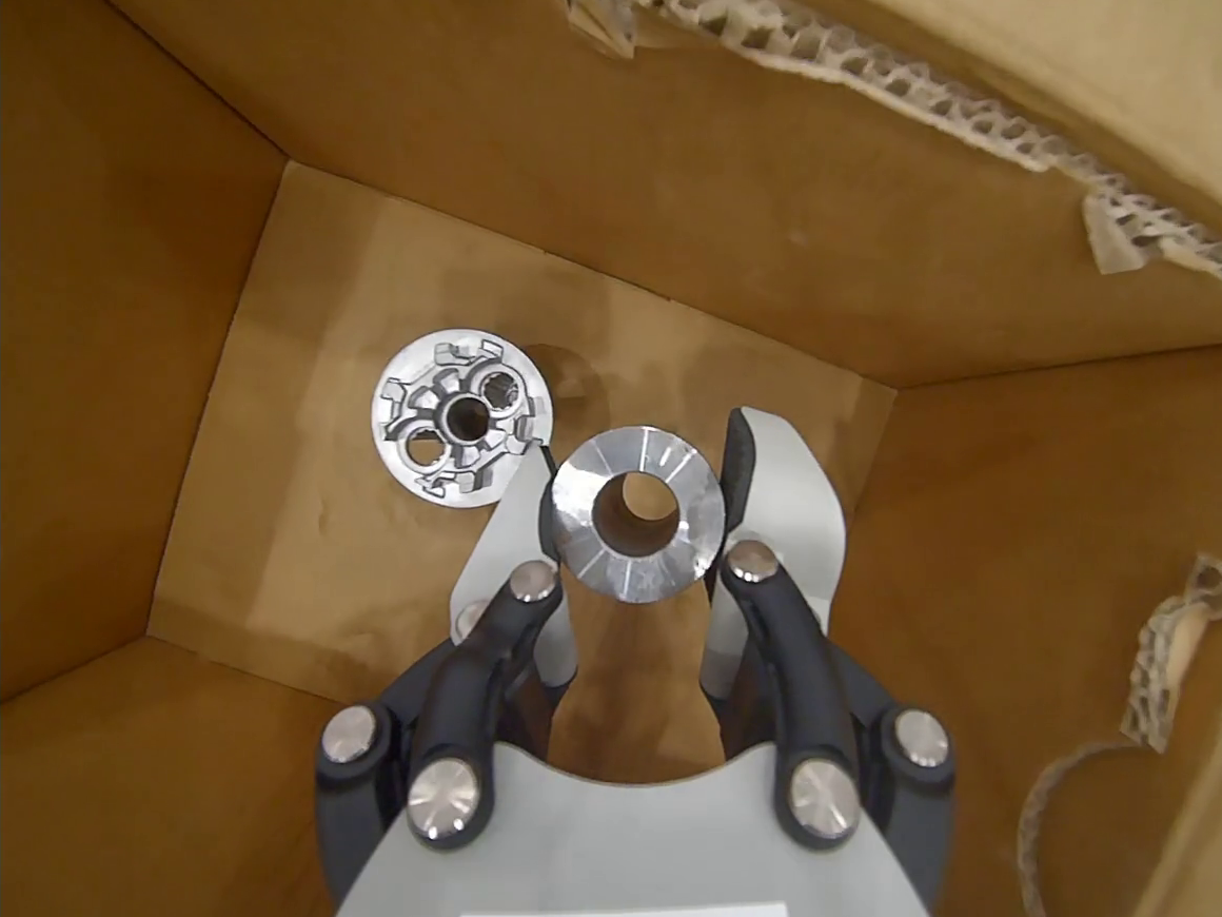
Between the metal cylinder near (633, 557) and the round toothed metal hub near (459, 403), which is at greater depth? The round toothed metal hub, by depth.
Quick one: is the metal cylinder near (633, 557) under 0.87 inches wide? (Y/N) N
